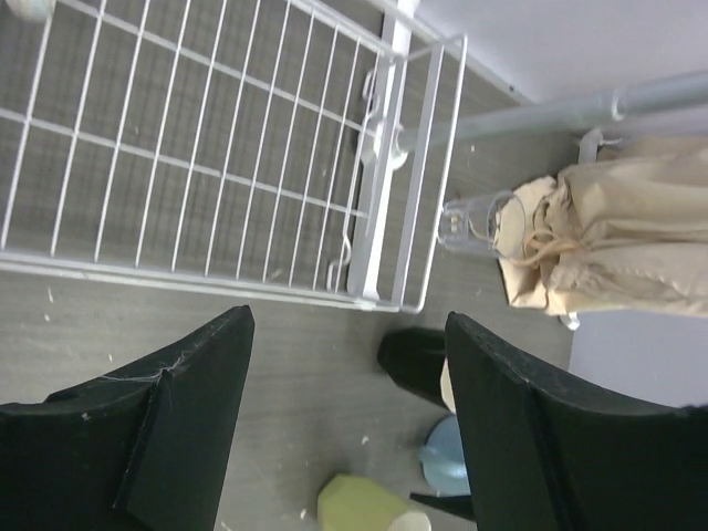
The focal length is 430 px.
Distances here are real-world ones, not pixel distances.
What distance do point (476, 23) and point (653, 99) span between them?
0.328 metres

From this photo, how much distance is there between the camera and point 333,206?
47.0 cm

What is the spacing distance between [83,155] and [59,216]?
0.165ft

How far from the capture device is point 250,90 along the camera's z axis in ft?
1.332

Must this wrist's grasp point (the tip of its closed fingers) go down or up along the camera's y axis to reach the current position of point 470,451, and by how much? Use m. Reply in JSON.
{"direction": "down", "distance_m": 0.033}

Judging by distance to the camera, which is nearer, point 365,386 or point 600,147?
point 365,386

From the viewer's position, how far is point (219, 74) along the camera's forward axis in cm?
38.7

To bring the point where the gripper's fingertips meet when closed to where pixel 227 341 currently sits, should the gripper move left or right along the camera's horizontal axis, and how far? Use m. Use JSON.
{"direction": "left", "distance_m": 0.033}

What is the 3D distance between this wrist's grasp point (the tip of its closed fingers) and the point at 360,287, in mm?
327

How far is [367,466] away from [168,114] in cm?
44.8

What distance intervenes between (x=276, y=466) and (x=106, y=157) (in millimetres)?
338

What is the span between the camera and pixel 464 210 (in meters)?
0.553

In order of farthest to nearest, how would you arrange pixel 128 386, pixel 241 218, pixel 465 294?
pixel 465 294 → pixel 241 218 → pixel 128 386

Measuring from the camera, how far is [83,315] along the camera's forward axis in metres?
0.337

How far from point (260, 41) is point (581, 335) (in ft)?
2.635

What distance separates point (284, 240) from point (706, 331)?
73.9 centimetres

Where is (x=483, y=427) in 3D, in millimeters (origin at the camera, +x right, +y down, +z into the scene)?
(32, 39, 105)

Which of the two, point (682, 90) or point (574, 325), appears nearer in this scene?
point (682, 90)

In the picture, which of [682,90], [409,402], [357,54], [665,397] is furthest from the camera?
[665,397]

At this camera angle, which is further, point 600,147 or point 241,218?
point 600,147

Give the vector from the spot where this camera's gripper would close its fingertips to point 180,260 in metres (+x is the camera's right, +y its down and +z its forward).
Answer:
(-0.150, -0.023, 0.230)

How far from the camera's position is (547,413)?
72 millimetres

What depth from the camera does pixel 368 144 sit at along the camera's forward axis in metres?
0.473

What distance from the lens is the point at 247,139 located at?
408mm

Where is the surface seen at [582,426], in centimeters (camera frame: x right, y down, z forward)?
(3.3, 2.3, 6.1)

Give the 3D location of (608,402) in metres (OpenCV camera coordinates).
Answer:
(0.042, 0.022, 0.070)

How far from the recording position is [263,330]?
0.435 metres
